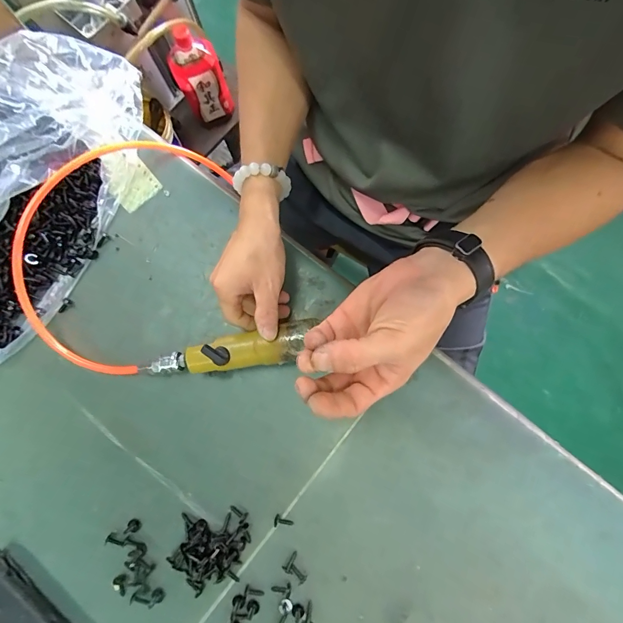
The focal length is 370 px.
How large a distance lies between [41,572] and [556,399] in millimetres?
1234

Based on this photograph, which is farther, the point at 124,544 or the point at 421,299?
the point at 124,544

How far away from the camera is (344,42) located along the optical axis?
30.0 centimetres

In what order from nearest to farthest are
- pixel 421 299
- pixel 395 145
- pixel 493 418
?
pixel 421 299 < pixel 395 145 < pixel 493 418

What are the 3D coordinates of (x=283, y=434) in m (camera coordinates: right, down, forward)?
(-0.031, 0.139, 0.418)

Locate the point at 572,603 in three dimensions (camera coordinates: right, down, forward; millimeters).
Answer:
(268, 300, 380)

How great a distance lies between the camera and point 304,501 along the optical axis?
0.403 metres

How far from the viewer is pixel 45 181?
1.372ft

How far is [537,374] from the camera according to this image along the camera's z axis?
3.682 feet

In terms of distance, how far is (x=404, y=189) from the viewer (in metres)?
0.421

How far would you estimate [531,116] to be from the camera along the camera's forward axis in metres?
0.278

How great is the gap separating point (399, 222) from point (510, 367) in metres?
0.884

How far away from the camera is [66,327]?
0.446m

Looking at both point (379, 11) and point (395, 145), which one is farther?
point (395, 145)

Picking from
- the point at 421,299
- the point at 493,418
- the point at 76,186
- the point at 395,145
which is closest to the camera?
the point at 421,299

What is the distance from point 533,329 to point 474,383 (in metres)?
0.891

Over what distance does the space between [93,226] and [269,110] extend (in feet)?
0.855

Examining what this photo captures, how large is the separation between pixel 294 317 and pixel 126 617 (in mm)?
360

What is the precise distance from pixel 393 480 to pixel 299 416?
0.124m

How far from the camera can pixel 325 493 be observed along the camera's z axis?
0.404m

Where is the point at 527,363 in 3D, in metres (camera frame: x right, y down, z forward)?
(0.660, 0.159, 1.132)

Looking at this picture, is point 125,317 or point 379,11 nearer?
point 379,11

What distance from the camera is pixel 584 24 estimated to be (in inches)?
8.64
